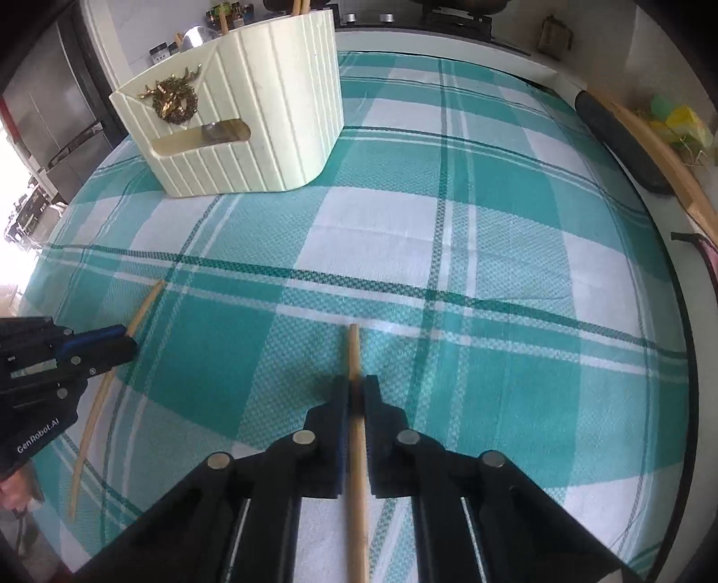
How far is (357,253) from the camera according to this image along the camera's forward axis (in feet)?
0.522

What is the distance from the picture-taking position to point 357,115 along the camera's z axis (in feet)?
0.775

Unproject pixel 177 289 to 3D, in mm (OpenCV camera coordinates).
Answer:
(-119, -14, 159)

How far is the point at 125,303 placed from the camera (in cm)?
15.8

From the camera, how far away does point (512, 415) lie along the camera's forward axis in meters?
0.114

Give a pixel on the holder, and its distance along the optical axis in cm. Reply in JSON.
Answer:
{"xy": [251, 130], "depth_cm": 13.6}

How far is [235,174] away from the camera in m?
0.173

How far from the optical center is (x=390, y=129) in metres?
0.219

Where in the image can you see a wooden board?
(660, 153)

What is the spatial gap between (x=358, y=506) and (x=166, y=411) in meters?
0.116

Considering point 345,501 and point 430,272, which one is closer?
point 345,501

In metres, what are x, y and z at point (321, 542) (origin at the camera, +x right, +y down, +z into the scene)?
(-0.015, 0.110, 0.095)

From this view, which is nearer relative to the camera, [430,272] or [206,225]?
[430,272]

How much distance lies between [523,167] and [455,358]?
19.5 centimetres

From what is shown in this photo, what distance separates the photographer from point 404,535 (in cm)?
9.5

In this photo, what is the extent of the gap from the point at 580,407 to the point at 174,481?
0.755ft

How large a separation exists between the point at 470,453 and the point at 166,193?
1.051 ft

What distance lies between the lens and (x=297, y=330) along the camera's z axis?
14.1cm

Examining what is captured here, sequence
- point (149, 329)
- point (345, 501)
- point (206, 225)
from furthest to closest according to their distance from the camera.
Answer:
point (206, 225) > point (149, 329) > point (345, 501)
